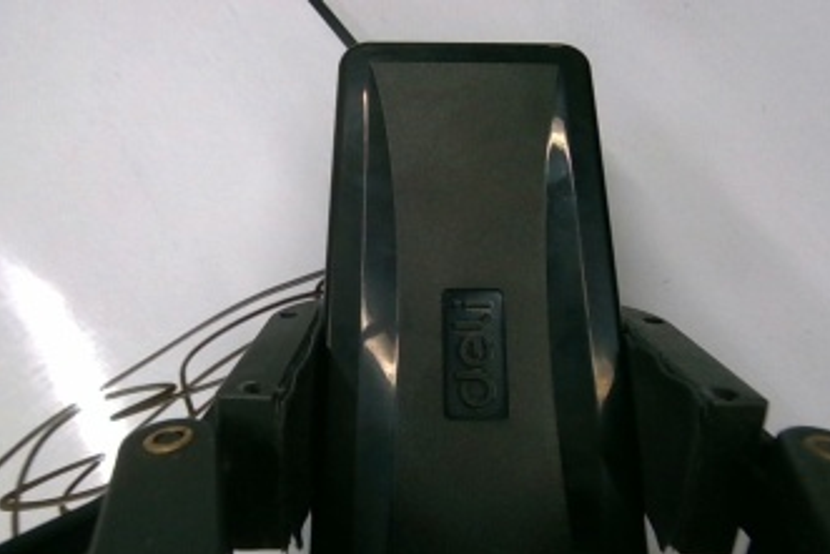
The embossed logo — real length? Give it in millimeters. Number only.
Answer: 19
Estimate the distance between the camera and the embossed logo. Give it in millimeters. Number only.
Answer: 81
